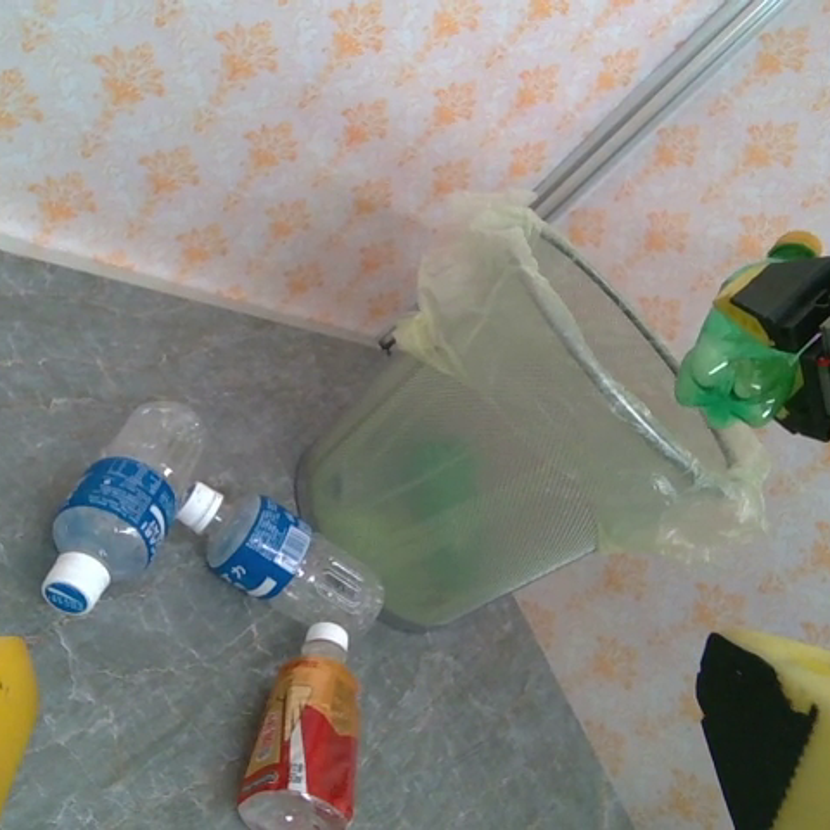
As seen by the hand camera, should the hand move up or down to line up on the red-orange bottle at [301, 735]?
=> Down.
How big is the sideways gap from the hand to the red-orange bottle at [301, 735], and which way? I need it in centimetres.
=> 3.4 centimetres left.
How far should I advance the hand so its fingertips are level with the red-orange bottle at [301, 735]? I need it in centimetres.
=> Roughly 20.2 centimetres.
